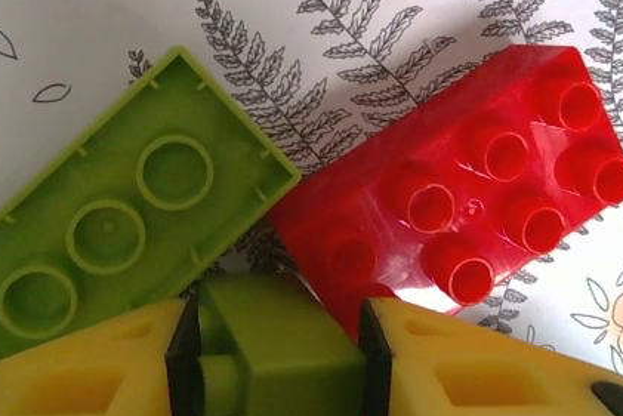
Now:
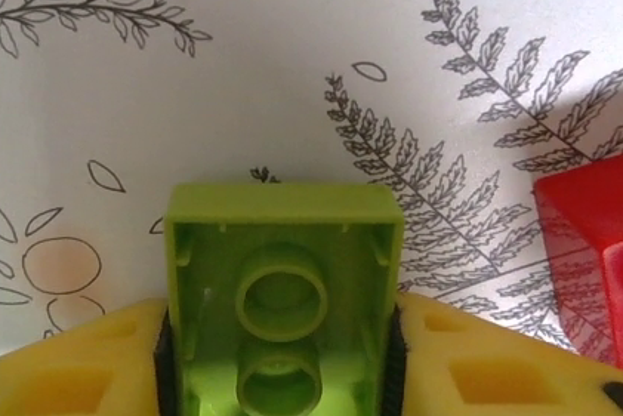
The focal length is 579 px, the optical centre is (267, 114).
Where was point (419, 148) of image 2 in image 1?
[265, 50]
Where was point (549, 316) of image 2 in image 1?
hidden
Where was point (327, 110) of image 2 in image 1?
[195, 7]
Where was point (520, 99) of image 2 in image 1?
[341, 20]
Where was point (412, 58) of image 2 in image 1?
out of view
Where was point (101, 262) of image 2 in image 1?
out of view
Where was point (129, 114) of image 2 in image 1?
out of view
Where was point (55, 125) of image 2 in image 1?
out of view
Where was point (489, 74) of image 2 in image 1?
out of view
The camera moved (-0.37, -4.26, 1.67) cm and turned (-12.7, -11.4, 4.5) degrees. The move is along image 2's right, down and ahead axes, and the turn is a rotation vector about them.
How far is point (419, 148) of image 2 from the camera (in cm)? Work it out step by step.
Match in image 1: (265, 50)
Lens distortion: small
Corrected for the turn = (265, 50) rotated by (12.7, 11.4, -4.5) degrees = (374, -93)
Disparity in y = -93 - 148 = -241 px
Pixels from centre = -93 - 114 = -207 px
Depth = (focal length * move down - pixels from centre * move ahead) / disparity = (579 * (-4.26) - (-207) * 1.67) / (-241) = (-2466.54 - (-345.69)) / (-241) = -2120.85 / (-241) = 8.8 cm
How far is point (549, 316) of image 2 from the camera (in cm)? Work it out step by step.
Match in image 1: hidden, so can't triangulate
Depth ≈ 9.9 cm
